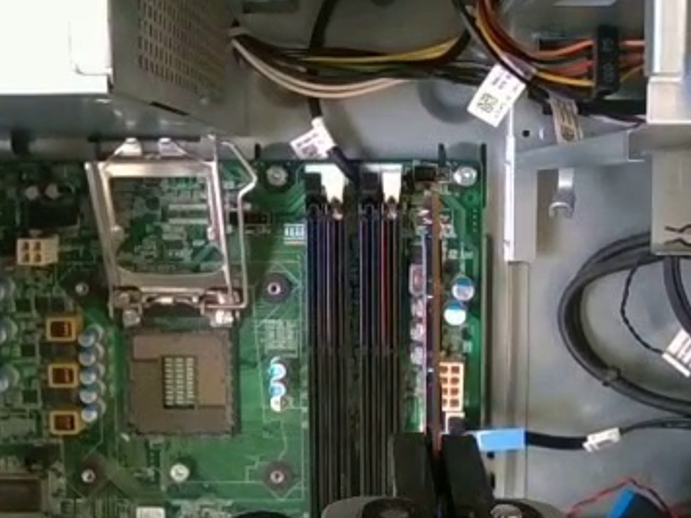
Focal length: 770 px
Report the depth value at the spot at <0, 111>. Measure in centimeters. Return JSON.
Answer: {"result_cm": 19.2}
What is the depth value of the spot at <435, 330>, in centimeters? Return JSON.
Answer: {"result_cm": 29.0}
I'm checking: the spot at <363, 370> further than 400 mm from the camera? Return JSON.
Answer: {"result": false}
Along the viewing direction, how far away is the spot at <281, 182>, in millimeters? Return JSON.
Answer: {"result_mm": 294}
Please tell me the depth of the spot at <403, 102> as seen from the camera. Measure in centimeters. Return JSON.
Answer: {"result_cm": 29.9}
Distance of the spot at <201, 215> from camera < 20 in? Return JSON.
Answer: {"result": true}
